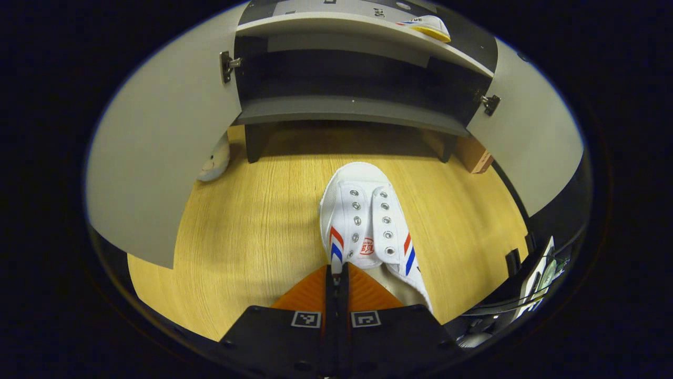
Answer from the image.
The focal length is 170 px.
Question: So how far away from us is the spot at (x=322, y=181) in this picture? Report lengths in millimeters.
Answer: 268 mm

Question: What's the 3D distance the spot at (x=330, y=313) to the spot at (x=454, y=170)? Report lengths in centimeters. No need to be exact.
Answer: 40 cm

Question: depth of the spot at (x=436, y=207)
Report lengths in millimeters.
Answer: 258 mm

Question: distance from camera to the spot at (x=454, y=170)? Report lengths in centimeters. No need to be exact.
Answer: 32 cm

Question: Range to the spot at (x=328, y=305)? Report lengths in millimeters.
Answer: 74 mm

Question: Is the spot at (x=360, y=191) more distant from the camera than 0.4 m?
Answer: no

